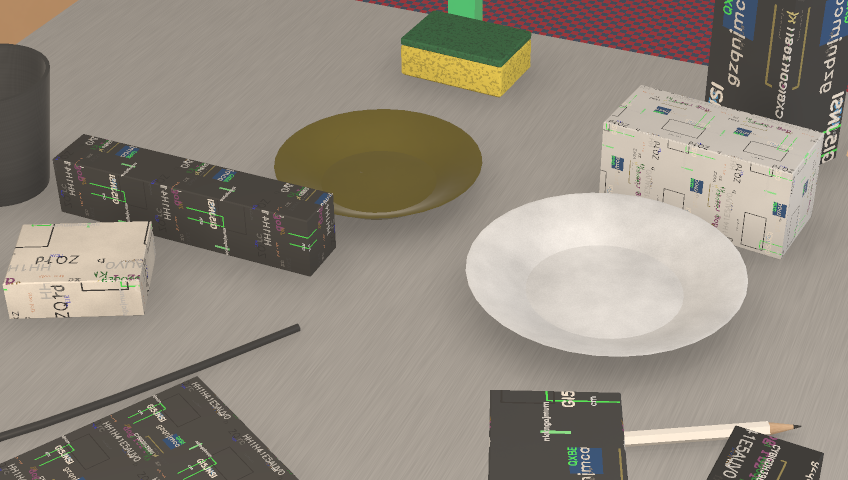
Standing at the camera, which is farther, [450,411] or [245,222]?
[245,222]

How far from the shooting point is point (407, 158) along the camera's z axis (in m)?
1.138

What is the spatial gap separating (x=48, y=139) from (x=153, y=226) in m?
0.113

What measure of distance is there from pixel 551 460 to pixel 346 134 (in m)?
0.468

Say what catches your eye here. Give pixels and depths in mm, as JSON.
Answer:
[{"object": "box", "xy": [714, 166], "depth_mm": 1022}]

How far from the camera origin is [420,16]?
1.341m

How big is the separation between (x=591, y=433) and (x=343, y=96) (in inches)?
21.14

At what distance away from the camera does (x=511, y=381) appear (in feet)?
3.056

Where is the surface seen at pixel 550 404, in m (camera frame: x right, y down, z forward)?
(0.064, 0.083, 0.771)

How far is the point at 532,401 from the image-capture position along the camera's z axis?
77.4cm

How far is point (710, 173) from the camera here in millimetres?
1027

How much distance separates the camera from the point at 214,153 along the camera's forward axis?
3.792 ft

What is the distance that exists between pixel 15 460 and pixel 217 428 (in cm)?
10.7

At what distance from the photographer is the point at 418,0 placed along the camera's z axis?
11.387 feet

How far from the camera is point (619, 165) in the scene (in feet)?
3.488

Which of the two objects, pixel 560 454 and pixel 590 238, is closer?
pixel 560 454

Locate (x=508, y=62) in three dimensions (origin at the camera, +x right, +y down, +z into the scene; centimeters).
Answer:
(6.7, -14.0, 121.4)

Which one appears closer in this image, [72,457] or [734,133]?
[72,457]
